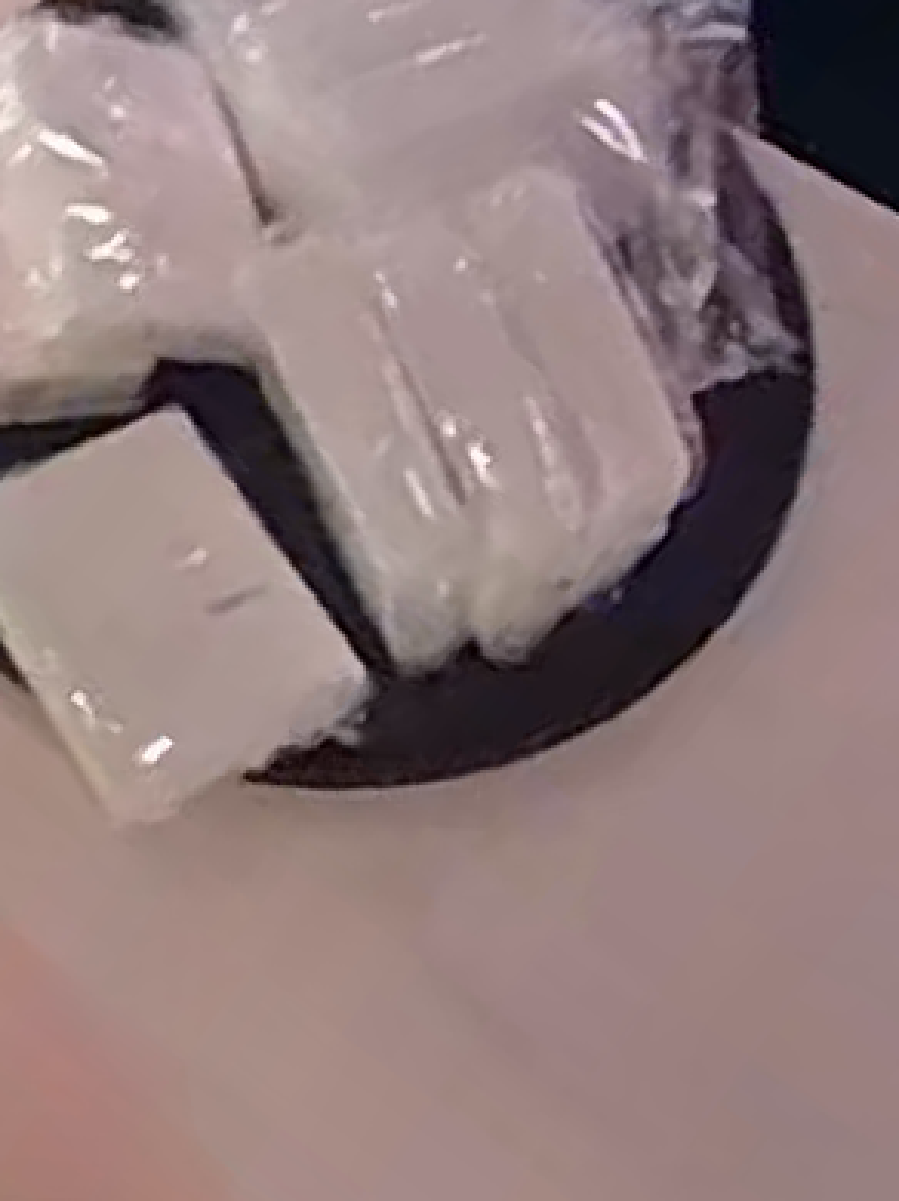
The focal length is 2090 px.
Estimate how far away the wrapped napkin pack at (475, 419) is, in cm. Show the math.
Edges: (324, 234), (516, 658)
Actual size ≈ 15.4 cm
Apparent size = √((516 − 324)² + (658 − 234)²) = 465 px
Distance from the camera = focal length × actual size ÷ apparent size = 2090 × 15.4 ÷ 465 = 69.2 cm
